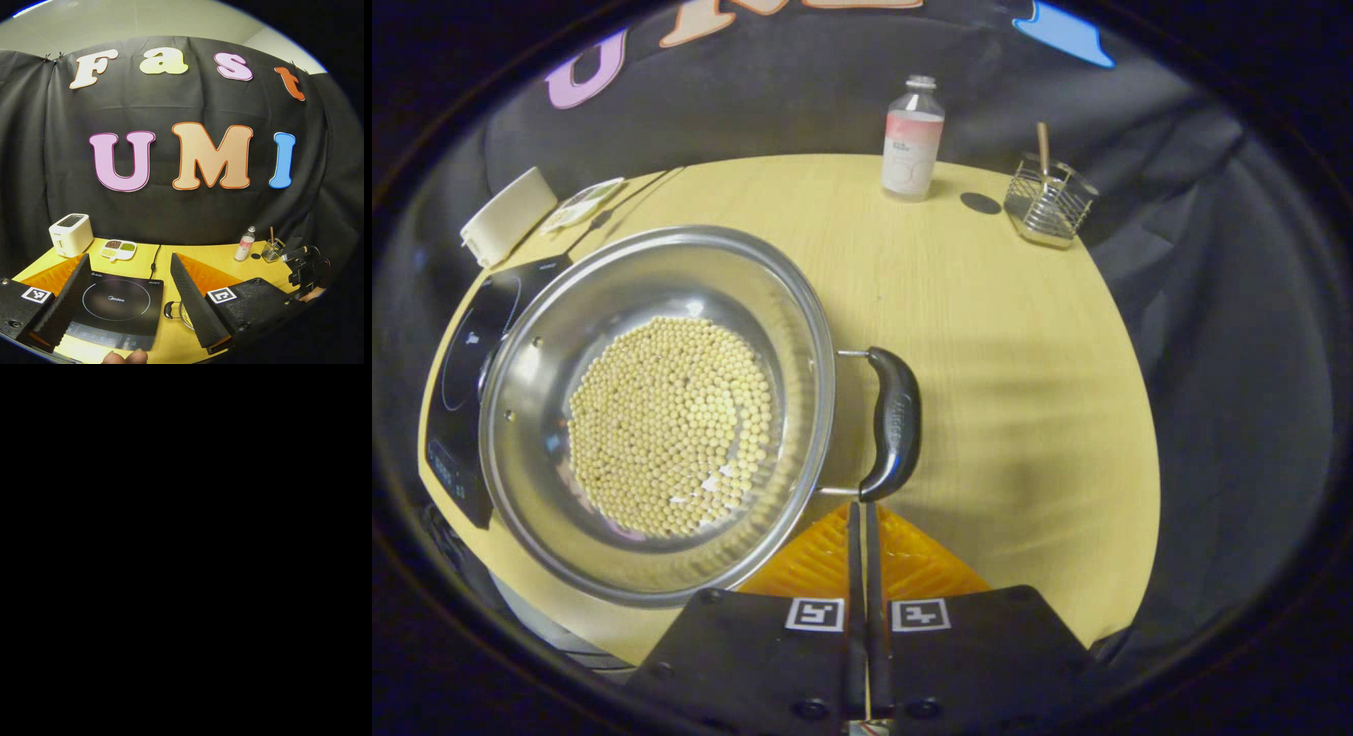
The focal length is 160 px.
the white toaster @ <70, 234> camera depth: 41.2 centimeters
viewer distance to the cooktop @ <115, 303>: 26.8 centimeters
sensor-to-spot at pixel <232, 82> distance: 56.7 centimeters
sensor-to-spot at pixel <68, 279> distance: 7.2 centimeters
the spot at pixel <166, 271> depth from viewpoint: 49.0 centimeters
